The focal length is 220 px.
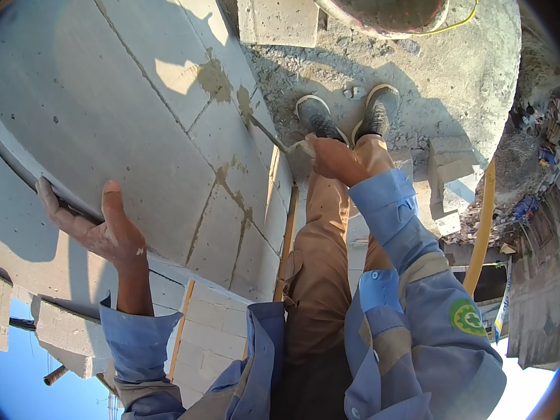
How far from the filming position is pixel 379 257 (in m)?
0.469

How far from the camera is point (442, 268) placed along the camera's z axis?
0.238 meters

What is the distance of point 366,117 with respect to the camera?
0.610 metres

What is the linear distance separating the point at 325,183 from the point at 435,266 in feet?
1.406

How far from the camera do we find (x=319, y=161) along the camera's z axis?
1.466ft

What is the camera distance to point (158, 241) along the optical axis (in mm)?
274

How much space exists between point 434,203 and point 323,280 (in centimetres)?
66.7

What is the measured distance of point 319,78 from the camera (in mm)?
571

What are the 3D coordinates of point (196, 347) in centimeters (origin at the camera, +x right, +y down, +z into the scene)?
(-64.1, 108.6, 134.4)

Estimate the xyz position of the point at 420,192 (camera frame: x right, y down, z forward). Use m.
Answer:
(0.727, -0.095, 0.932)

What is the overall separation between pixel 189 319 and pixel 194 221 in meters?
1.532

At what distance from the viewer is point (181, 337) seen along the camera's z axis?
1.405 meters

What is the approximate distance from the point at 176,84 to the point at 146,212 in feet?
0.735

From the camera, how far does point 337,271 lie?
1.659 feet

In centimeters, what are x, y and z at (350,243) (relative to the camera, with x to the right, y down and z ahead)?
(51.7, 23.8, 150.2)

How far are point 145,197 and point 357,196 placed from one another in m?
0.358

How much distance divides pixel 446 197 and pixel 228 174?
2.382 ft

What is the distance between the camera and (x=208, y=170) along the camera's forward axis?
397mm
